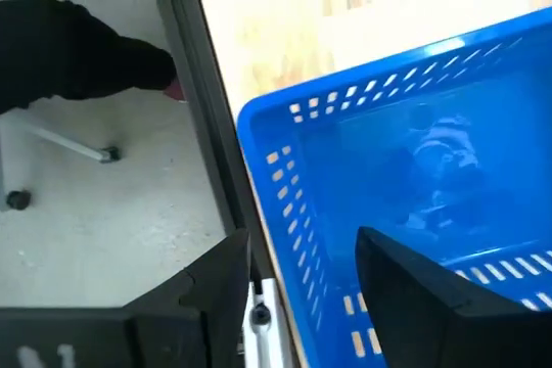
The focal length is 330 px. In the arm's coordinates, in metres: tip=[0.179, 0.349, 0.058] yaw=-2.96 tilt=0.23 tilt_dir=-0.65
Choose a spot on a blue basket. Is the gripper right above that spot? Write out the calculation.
Blue basket: at (428, 146)
Spot straight below the gripper: (310, 200)
Offset right in the picture ≈ 0.057 m
Offset up in the picture ≈ 0.028 m
Picture right, in the arm's axes = (cos(yaw), sin(yaw)) = (cos(-2.96), sin(-2.96)) = (-0.984, -0.181)
Picture up, in the arm's axes = (-sin(yaw), cos(yaw)) = (0.181, -0.984)
Move = offset right × picture right + offset up × picture up = 0.057 × (-0.984, -0.181) + 0.028 × (0.181, -0.984) = (-0.051, -0.038) m
Target = tip + move = (0.179, 0.349) + (-0.051, -0.038) = (0.128, 0.311) m
Length of the move = √((-0.051)² + (-0.038)²) = 0.064 m
Lined up (within 0.02 m)? 0.064 ≥ 0.02, so no
